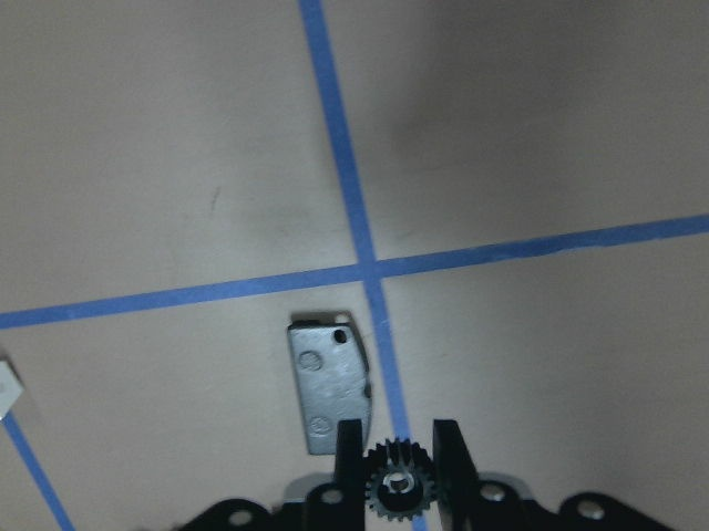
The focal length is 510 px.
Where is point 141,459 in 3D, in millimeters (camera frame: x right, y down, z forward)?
(-139, 124, 331)

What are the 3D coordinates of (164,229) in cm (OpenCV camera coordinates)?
(-10.1, -2.0, 27.0)

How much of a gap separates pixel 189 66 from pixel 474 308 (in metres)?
0.188

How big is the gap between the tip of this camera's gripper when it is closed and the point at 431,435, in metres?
0.164

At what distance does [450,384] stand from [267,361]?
4.22 inches

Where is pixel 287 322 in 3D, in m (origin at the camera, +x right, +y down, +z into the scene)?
(-0.039, 0.031, 0.288)

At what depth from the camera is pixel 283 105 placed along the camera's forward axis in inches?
9.62

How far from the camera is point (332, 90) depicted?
0.241 metres

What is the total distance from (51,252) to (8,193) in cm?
3.6

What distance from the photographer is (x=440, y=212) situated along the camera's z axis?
0.857 ft

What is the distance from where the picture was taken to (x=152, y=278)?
0.281m

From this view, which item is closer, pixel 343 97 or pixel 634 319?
pixel 343 97

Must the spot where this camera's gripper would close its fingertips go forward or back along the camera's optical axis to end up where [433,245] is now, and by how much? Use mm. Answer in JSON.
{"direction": "forward", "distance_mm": 107}

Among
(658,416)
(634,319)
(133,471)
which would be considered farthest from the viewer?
(133,471)

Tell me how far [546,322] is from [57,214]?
268 millimetres

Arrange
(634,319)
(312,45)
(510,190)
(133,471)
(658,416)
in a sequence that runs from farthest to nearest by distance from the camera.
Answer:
1. (133,471)
2. (658,416)
3. (634,319)
4. (510,190)
5. (312,45)

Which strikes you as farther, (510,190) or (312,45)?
(510,190)

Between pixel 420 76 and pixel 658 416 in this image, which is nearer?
pixel 420 76

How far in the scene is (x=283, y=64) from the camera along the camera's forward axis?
23.7 cm

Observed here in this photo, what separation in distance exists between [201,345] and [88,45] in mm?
163

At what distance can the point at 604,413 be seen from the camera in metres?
0.304

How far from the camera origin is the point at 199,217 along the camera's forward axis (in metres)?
0.267

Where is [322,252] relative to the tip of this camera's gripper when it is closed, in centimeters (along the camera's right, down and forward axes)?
(-3.1, -6.5, 11.1)

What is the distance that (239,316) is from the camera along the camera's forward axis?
0.945ft

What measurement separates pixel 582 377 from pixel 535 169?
12.7cm

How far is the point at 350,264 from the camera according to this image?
27.4 cm

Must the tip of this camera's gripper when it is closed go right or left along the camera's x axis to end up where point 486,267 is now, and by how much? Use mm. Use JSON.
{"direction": "right", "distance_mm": 56}
